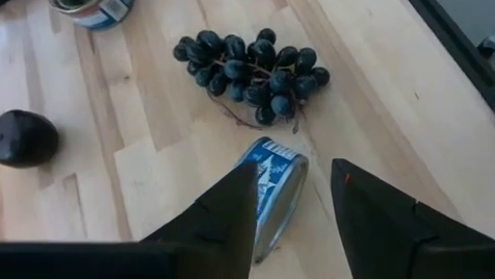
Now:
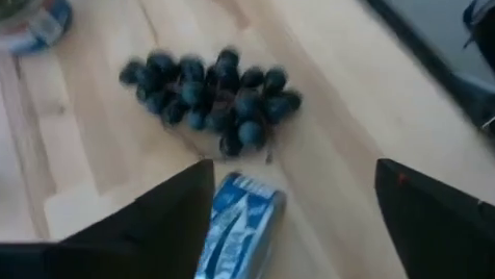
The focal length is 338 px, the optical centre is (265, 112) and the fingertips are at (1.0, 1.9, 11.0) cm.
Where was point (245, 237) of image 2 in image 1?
[268, 188]
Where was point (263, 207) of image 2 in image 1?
[285, 166]
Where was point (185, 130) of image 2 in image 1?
[227, 100]
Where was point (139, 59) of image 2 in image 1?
[190, 36]
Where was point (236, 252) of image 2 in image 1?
[259, 198]
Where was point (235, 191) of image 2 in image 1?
[263, 152]
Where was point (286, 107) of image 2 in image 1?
[313, 85]
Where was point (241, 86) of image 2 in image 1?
[275, 64]
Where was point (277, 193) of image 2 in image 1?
[298, 156]
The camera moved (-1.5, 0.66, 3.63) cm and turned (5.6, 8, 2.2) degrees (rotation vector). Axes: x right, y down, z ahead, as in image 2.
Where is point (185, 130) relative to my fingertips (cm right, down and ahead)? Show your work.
Match in image 1: (227, 100)
Lens distortion: small
With the camera's turn undone = (227, 100) rotated by (-5.6, -8, -2.2) degrees = (178, 136)
Disparity in x = 178 − 185 = -7 px, too small to triangulate
Depth by eye ≈ 27.5 cm
Right of the camera = (x − centre x) × depth / focal length = (185 − 265) × 27.5 / 338 = -6.5 cm
Down from the camera = (y − centre y) × depth / focal length = (130 − 112) × 27.5 / 338 = 1.5 cm
From the fingertips = (right, down, depth) − fingertips = (-6.5, 1.5, 27.5) − (1.0, 1.9, 11.0) = (-7.5, -0.4, 16.5) cm
Between the fingers? no
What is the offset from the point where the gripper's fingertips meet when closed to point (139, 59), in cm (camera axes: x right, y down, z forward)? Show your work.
Match in image 1: (190, 36)
Lens distortion: small, but the shift is too small to rely on once the turn is undone
Depth by eye ≈ 31.2 cm
Right of the camera = (x − centre x) × depth / focal length = (139 − 265) × 31.2 / 338 = -11.6 cm
Down from the camera = (y − centre y) × depth / focal length = (59 − 112) × 31.2 / 338 = -4.9 cm
From the fingertips = (right, down, depth) − fingertips = (-11.6, -4.9, 31.2) − (1.0, 1.9, 11.0) = (-12.6, -6.8, 20.2) cm
Between the fingers? no
